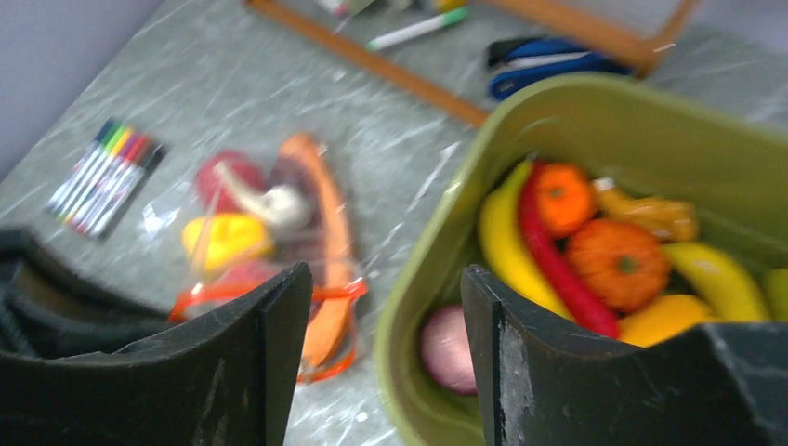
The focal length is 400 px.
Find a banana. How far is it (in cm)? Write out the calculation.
Location: (723, 283)
Endpoints: (701, 296), (737, 263)
Span in pixels = √((737 - 701)² + (296 - 263)²) = 49 px
Physical span ≈ 3.8 cm
Depth = focal length × physical span / span in pixels = 400 × 3.8 / 49 = 31.0 cm
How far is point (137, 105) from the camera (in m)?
0.552
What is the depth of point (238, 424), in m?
0.082
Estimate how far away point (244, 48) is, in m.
0.549
